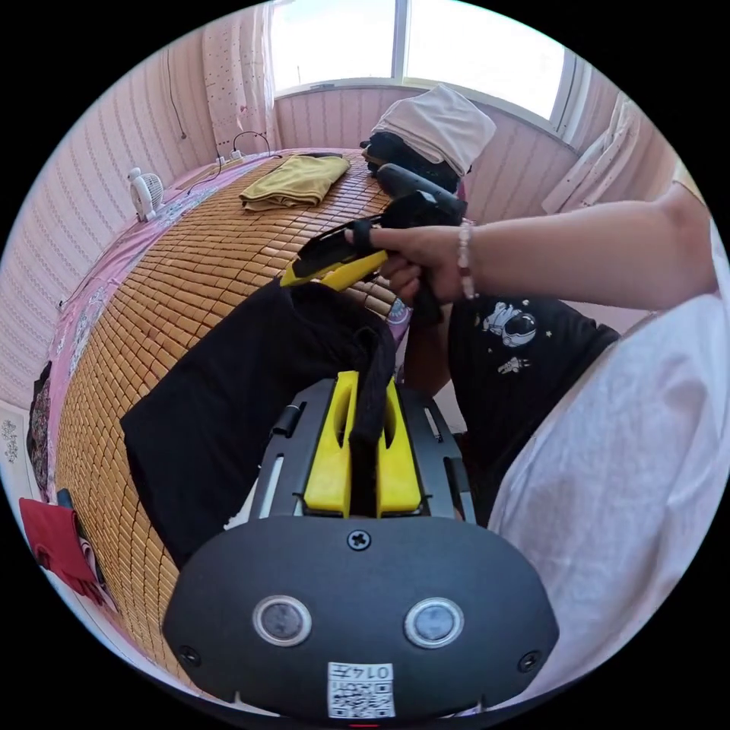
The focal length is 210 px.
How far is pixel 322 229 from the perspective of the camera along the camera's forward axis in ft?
1.303

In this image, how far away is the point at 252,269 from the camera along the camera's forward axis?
351 millimetres

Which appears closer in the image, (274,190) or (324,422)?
(324,422)

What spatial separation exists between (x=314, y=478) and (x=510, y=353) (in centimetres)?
23.9

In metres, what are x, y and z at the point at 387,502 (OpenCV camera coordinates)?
(0.006, 0.041, 0.060)

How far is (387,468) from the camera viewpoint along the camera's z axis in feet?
0.230

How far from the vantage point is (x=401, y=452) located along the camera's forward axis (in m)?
0.076

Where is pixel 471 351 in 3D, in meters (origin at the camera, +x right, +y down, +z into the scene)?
(0.135, -0.026, 0.258)

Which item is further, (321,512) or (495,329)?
(495,329)

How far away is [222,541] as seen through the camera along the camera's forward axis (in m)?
0.040

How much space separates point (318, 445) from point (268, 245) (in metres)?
0.463

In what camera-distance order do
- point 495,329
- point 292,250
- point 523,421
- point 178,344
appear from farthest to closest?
point 292,250 > point 178,344 > point 495,329 > point 523,421

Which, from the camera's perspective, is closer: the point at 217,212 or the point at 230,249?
the point at 230,249

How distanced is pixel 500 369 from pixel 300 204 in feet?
1.873

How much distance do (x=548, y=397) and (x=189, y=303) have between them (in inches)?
23.23

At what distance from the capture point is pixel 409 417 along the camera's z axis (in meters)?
0.091

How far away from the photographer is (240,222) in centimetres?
43.6

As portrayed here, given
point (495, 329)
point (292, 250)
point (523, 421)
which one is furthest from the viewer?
point (292, 250)

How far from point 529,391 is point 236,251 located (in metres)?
0.574

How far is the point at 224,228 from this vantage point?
43.0 centimetres

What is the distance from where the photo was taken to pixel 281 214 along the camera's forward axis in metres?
0.430

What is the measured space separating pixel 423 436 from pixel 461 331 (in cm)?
23.6

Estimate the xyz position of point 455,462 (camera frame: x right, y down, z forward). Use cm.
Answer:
(3.3, 3.4, 7.3)
